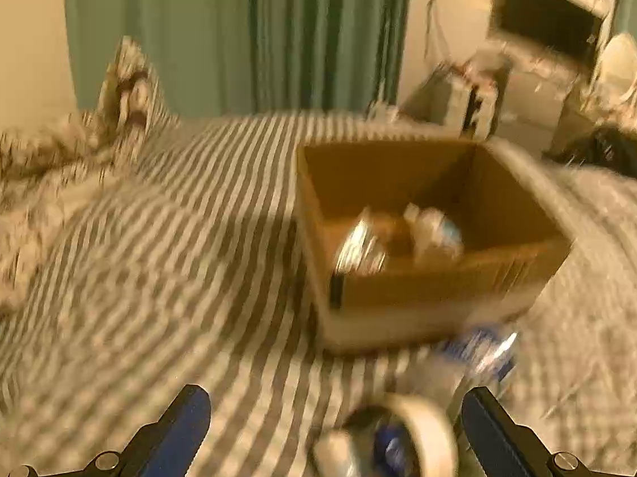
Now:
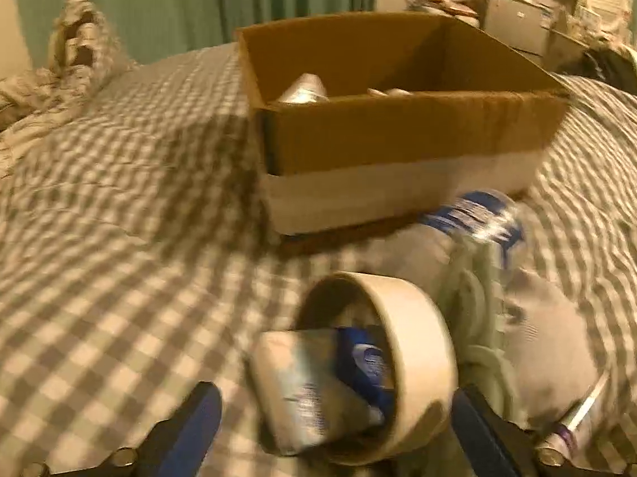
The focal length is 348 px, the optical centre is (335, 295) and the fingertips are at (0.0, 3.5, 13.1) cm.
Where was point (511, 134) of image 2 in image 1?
[518, 280]
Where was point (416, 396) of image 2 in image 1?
out of view
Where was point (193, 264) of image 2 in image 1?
[262, 368]
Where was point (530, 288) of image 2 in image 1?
[515, 405]
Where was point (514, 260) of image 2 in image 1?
[506, 382]
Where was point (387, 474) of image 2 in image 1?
out of view
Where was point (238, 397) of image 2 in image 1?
out of view
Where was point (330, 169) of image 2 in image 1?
[377, 310]
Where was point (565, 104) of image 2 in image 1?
[566, 249]
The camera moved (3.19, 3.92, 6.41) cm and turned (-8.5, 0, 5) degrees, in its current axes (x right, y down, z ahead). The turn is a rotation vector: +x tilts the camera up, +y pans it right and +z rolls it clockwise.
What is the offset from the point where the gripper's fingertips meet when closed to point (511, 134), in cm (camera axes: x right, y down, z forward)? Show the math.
Same point in image 1: (518, 280)
Lens distortion: too large to triangulate
Depth by eye ≈ 18.3 cm
Right of the camera ≈ 11.2 cm
Down from the camera ≈ -10.2 cm
Offset = (right, down, depth) - fingertips = (11.2, -10.2, 18.3) - (0.0, 3.5, 13.1) = (11.2, -13.7, 5.2) cm
If I closed now, would that point be between the fingertips? no
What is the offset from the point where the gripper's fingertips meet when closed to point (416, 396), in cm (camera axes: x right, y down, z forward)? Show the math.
Same point in image 1: out of view, so can't triangulate
Depth by eye ≈ 11.2 cm
Right of the camera ≈ 2.8 cm
Down from the camera ≈ 3.4 cm
Offset = (right, down, depth) - fingertips = (2.8, 3.4, 11.2) - (0.0, 3.5, 13.1) = (2.8, -0.1, -1.9) cm
If I closed now, would that point be between the fingertips? maybe
